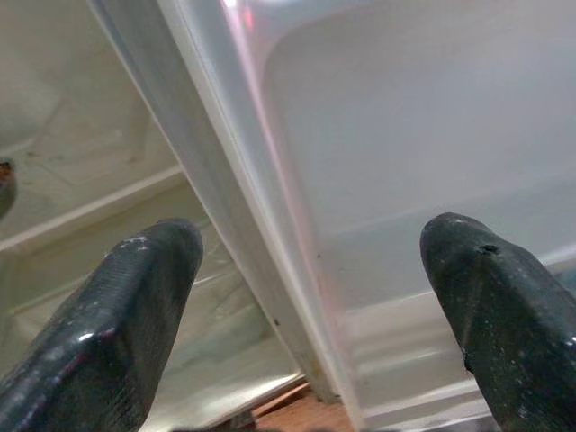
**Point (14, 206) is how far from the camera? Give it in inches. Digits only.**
16.2

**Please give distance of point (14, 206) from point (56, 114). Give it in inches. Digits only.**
4.5

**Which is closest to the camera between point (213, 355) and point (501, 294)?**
point (501, 294)

